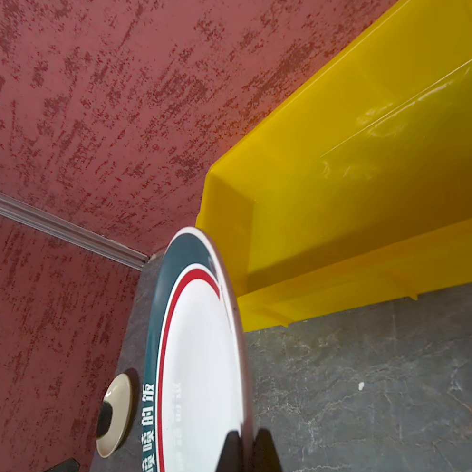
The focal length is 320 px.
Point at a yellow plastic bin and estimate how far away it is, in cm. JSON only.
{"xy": [392, 188], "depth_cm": 34.5}
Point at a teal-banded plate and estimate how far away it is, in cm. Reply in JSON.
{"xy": [196, 394], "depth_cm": 17.9}
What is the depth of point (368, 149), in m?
0.387
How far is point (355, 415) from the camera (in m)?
0.301
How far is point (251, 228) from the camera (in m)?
0.516
